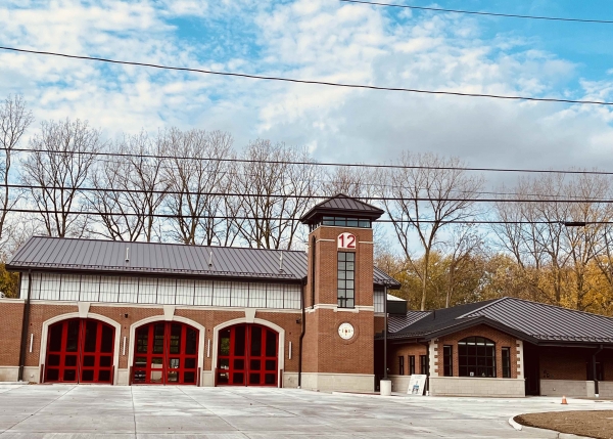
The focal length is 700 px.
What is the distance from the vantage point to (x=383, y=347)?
3894cm

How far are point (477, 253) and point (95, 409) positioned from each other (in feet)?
143

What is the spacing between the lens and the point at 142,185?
5041cm

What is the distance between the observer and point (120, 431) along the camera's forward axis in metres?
14.4

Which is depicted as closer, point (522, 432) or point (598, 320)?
point (522, 432)

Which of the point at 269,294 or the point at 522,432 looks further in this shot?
the point at 269,294

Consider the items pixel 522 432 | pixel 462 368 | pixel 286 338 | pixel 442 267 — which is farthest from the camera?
pixel 442 267

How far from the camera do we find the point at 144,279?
38312 mm

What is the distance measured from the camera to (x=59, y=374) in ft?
120

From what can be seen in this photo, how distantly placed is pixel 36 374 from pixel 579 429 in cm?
2842

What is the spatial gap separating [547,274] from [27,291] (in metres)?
35.6

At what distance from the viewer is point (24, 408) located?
19.3m

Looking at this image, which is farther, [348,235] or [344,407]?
[348,235]

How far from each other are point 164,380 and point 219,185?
1810 cm

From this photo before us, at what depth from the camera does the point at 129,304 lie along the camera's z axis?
3753cm

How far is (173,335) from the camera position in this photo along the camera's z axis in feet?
126

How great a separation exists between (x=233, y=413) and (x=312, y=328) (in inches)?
708

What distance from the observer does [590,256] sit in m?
48.4

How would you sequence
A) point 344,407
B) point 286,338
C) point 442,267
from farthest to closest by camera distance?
point 442,267, point 286,338, point 344,407

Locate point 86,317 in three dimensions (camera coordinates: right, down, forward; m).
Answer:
(-11.64, 5.18, 36.84)

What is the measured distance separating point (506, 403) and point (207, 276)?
18.0 metres

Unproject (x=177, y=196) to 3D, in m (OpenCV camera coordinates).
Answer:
(-9.53, -1.66, 51.41)

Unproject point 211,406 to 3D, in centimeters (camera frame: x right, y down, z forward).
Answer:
(-298, 589, 2197)
